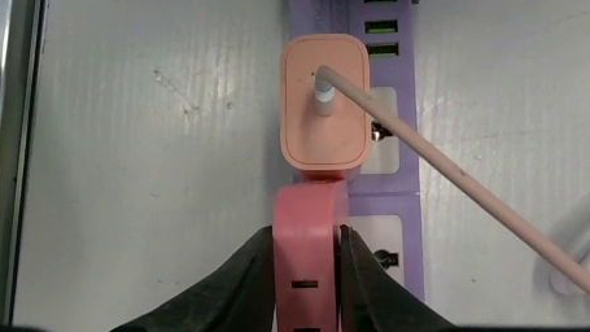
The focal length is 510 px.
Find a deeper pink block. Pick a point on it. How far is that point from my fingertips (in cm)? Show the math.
Where the fingertips would meet: pixel (307, 240), depth ≈ 14.9 cm
Deeper pink block: pixel (313, 315), depth ≈ 13.7 cm
Forward = object depth − fingertip depth = 13.7 − 14.9 = -1.2 cm
Right of the fingertips ≈ 0.2 cm
Down from the fingertips ≈ 1.9 cm
Distance = √(forward² + right² + down²) = √((-1.2)² + 0.2² + 1.9²) = 2.3 cm
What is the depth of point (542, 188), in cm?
22.5
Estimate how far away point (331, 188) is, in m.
0.148
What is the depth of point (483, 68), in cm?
23.0
